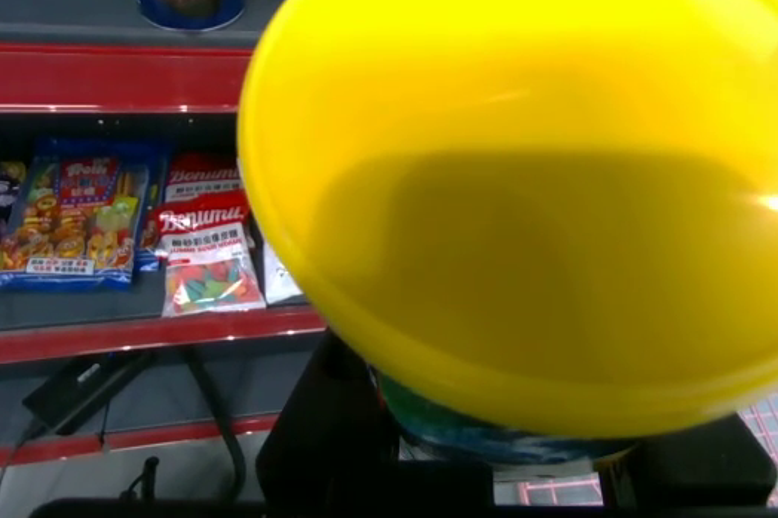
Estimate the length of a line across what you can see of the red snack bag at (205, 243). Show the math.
Physical size ≈ 16.3 cm
Edges: (199, 198), (214, 311)
Size in pixels = sqrt((214 - 199)^2 + (311 - 198)^2) = 114 px
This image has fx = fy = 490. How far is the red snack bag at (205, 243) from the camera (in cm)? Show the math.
Depth = focal length * physical size / size in pixels = 490 * 16.3 / 114 = 70.1 cm
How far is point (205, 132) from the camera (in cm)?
75.2
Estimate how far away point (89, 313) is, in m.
0.621
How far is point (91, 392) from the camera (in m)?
0.916
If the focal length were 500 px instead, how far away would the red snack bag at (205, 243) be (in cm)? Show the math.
Depth = focal length * physical size / size in pixels = 500 * 16.3 / 114 = 71.5 cm
